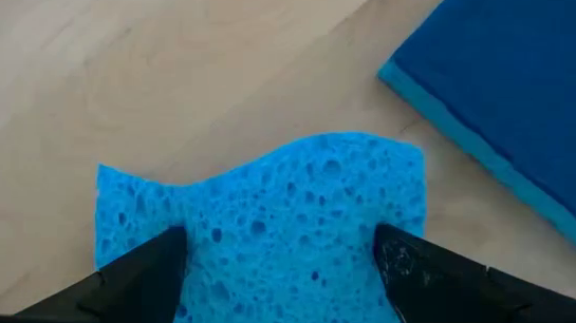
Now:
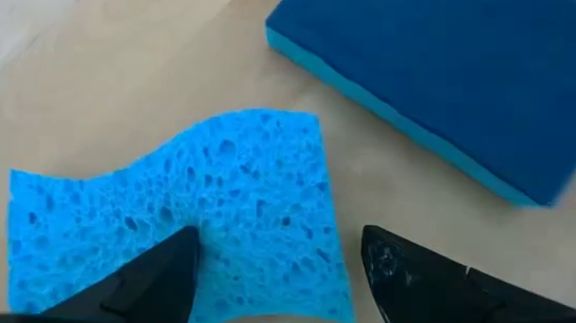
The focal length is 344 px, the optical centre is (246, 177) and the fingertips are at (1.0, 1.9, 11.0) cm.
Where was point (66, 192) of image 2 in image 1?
[157, 196]
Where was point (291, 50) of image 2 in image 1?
[409, 87]
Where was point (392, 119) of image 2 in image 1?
[496, 168]
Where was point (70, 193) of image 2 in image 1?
[161, 197]
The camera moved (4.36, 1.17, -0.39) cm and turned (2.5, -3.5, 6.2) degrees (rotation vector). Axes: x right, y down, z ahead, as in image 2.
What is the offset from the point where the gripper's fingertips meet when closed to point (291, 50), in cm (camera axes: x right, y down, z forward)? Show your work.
In image 1: (409, 87)
Lens distortion: small
Corrected for the turn = (409, 87) rotated by (-2.5, 3.5, -6.2) degrees = (423, 82)
Disparity in x = 423 - 291 = 132 px
Pixels from centre = 423 - 246 = 177 px
Depth = (focal length * move right - pixels from centre * move ahead) / disparity = (344 * 4.36 - 177 * (-0.39)) / 132 = (1499.84 - (-69.03)) / 132 = 1568.87 / 132 = 11.9 cm
Right of the camera = (x - centre x) * depth / focal length = (291 - 246) * 11.9 / 344 = 1.6 cm
Down from the camera = (y - centre y) * depth / focal length = (50 - 177) * 11.9 / 344 = -4.4 cm
Offset = (right, down, depth) - fingertips = (1.6, -4.4, 11.9) - (1.0, 1.9, 11.0) = (0.6, -6.3, 0.9) cm
If I closed now, would that point be between the fingertips? no
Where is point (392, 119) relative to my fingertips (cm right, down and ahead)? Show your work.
In image 1: (496, 168)
Lens distortion: small
Corrected for the turn = (496, 168) rotated by (-2.5, 3.5, -6.2) degrees = (527, 154)
Disparity in x = 527 - 392 = 135 px
Pixels from centre = 527 - 246 = 281 px
Depth = (focal length * move right - pixels from centre * move ahead) / disparity = (344 * 4.36 - 281 * (-0.39)) / 135 = (1499.84 - (-109.59)) / 135 = 1609.43 / 135 = 11.9 cm
Right of the camera = (x - centre x) * depth / focal length = (392 - 246) * 11.9 / 344 = 5.1 cm
Down from the camera = (y - centre y) * depth / focal length = (119 - 177) * 11.9 / 344 = -2.0 cm
Offset = (right, down, depth) - fingertips = (5.1, -2.0, 11.9) - (1.0, 1.9, 11.0) = (4.1, -3.9, 0.9) cm
If I closed now, would that point be between the fingertips? no
